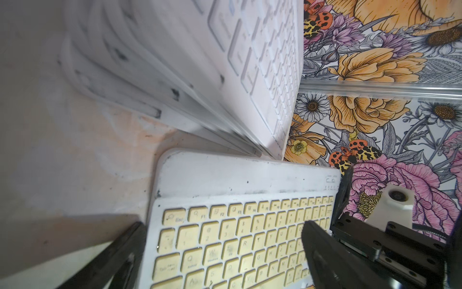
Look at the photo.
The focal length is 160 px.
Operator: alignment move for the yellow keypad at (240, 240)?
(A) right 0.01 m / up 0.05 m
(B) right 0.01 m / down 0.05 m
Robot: (B) right 0.01 m / down 0.05 m
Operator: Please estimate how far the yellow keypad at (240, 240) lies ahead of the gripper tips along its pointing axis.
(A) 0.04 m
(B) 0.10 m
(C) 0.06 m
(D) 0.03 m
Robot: (D) 0.03 m
